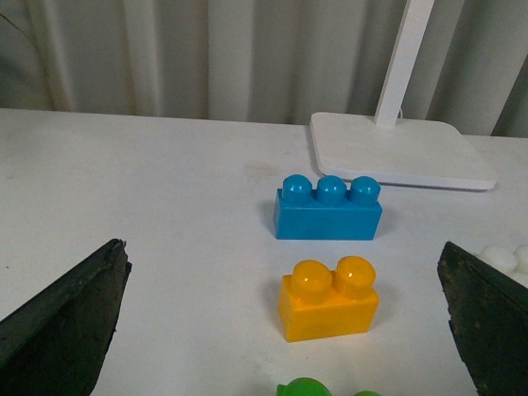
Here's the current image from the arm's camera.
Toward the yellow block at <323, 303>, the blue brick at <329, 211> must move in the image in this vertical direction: down.
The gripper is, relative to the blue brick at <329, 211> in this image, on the left.
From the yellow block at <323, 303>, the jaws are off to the left as seen in the photo.
